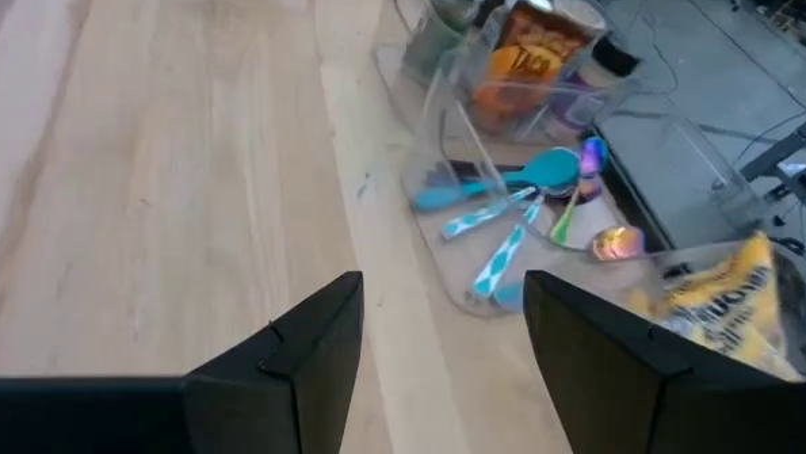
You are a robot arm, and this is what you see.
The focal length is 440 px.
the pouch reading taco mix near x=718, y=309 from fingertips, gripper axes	right 176 millimetres, down 86 millimetres and forward 122 millimetres
